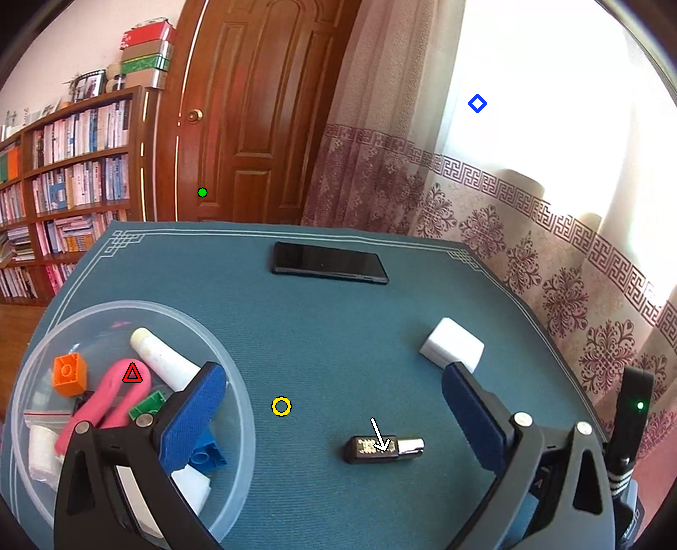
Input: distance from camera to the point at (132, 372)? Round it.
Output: 15 centimetres
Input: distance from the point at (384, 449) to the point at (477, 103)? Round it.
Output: 65 centimetres
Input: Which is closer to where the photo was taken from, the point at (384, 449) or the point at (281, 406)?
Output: The point at (384, 449)
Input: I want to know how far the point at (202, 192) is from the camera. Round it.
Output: 106 centimetres
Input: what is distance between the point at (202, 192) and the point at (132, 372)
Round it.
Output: 115 centimetres
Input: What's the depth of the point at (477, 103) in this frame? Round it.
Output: 40 centimetres
